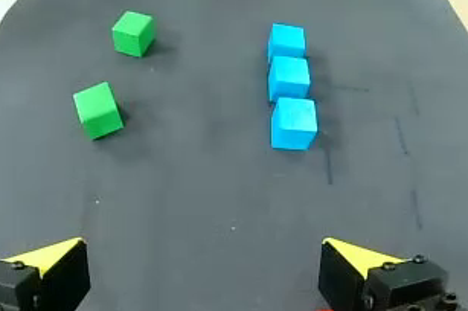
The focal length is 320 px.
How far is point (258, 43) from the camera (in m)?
0.32
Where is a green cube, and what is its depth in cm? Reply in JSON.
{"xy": [95, 104], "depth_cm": 23.8}
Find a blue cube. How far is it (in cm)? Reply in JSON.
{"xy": [294, 115], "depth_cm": 24.1}
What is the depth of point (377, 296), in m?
0.06
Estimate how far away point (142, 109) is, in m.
0.27
